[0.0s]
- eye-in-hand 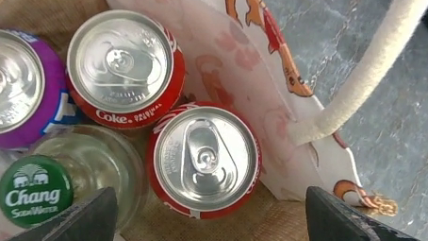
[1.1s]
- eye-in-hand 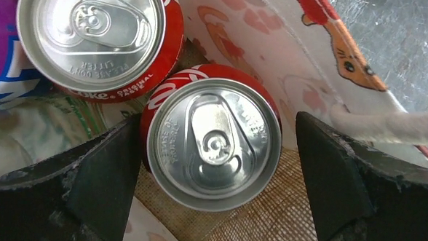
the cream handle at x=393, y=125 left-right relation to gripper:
Right.
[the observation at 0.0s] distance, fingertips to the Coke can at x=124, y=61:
8.4 cm.
